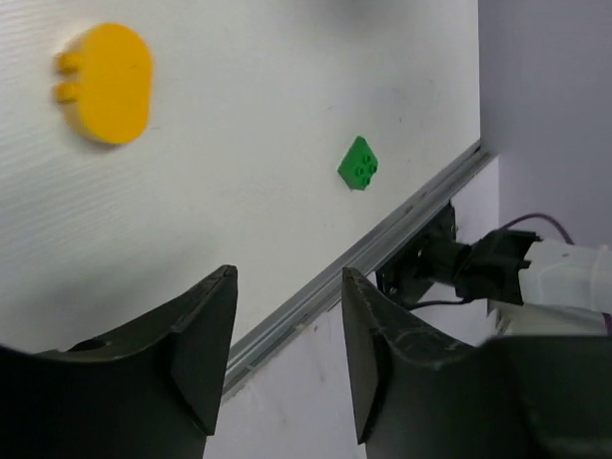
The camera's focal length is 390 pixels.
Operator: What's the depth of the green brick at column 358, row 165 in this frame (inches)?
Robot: 15.8 inches.
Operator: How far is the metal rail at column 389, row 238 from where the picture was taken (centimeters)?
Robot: 50.5 centimeters.
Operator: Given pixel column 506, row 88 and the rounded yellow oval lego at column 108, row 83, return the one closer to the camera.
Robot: The rounded yellow oval lego at column 108, row 83.
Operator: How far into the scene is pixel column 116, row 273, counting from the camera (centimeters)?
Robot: 26.3 centimeters.
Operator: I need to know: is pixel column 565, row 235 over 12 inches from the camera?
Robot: Yep.
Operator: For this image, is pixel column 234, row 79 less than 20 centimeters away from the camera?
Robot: Nope.
